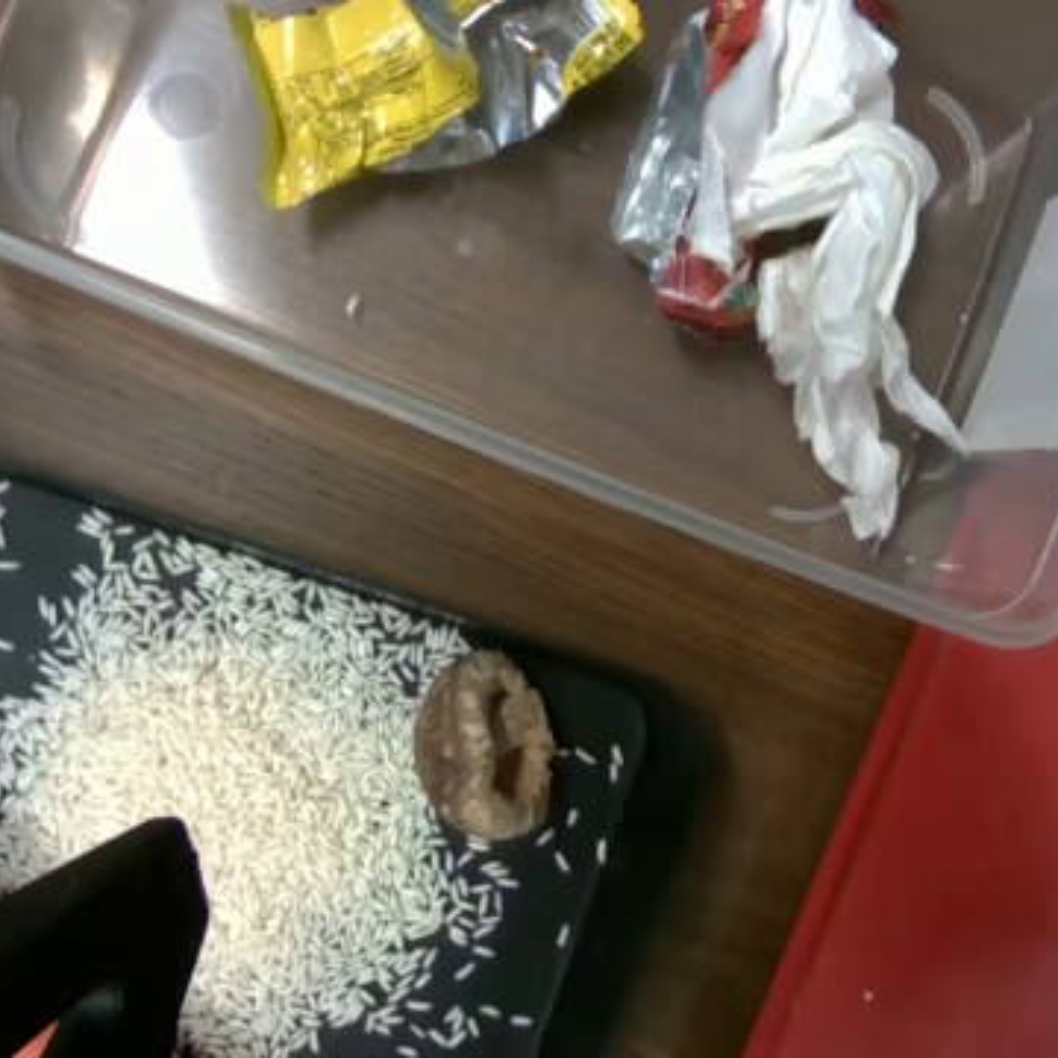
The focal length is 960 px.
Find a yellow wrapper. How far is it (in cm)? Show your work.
Pixel: (365, 83)
Opposite edges: (266, 106), (474, 65)
Apparent size = sqrt((474 - 266)^2 + (106 - 65)^2) = 212 px
True size: about 5.6 cm
Distance from the camera = focal length * true size / apparent size = 960 * 5.6 / 212 = 25.4 cm
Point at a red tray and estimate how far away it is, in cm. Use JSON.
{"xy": [1044, 745], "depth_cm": 30.7}
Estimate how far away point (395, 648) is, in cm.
27.5
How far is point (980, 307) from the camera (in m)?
0.301
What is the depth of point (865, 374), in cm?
24.6
